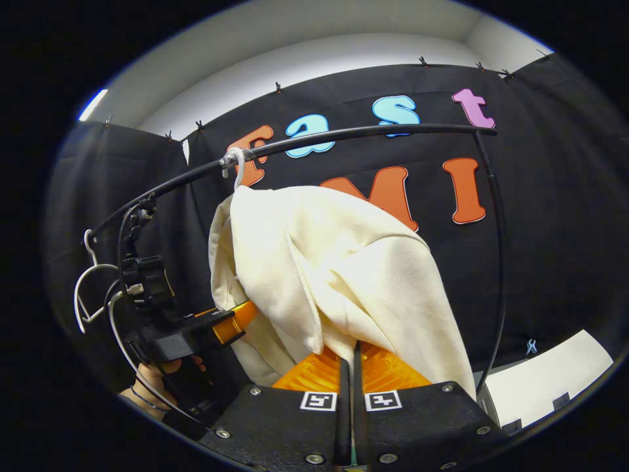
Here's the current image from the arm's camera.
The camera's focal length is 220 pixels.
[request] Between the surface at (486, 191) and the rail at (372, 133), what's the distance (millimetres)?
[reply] around 774 millimetres
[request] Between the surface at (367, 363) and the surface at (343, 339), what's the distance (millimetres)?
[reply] around 24 millimetres
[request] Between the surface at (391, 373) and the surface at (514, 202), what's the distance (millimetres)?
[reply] around 1068 millimetres
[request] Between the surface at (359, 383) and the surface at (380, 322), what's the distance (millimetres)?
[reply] around 50 millimetres
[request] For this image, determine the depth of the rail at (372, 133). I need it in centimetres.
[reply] around 26.4 centimetres
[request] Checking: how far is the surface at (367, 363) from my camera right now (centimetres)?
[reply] around 9.8 centimetres
